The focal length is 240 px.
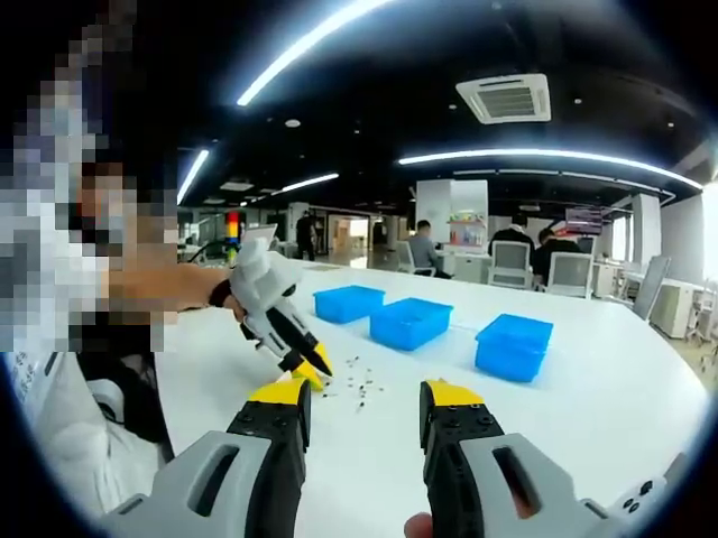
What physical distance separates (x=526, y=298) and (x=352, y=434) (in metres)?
0.860

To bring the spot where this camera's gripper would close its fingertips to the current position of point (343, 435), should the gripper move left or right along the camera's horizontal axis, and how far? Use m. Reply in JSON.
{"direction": "left", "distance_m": 0.034}

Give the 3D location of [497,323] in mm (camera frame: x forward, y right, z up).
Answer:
(431, 277, -109)

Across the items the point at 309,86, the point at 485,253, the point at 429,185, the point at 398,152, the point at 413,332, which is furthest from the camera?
the point at 429,185

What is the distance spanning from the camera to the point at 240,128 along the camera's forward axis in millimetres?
2755

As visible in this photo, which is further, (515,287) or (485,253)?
(485,253)

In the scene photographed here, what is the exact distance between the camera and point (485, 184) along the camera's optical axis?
3.717 m

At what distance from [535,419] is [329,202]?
489.8cm

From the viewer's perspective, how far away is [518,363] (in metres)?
0.286

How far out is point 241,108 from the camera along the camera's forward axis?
2.250 m

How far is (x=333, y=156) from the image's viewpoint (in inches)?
162.98

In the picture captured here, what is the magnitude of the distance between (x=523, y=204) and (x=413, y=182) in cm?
270.7

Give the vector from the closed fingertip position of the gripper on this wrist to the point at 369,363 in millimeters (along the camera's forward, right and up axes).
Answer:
(247, -3, -99)

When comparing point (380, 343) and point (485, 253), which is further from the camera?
point (485, 253)

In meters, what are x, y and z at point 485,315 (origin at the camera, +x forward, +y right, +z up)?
(0.610, 0.345, -0.128)

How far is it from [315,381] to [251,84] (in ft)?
8.883

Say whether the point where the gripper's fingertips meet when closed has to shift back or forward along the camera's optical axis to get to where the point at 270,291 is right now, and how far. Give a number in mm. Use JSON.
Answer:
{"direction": "forward", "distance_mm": 125}

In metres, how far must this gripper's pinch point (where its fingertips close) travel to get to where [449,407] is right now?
0.054

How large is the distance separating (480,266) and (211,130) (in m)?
4.497

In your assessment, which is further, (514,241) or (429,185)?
(429,185)

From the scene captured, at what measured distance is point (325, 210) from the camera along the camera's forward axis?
15.654 feet

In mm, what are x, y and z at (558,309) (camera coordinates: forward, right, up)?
(615, 675, -136)

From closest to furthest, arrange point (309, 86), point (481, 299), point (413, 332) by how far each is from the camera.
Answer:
1. point (413, 332)
2. point (481, 299)
3. point (309, 86)

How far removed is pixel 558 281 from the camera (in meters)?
1.627

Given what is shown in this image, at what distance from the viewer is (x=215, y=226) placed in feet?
14.826

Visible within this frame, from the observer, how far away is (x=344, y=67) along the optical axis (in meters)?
1.713

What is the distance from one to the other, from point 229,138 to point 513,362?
14.166 ft
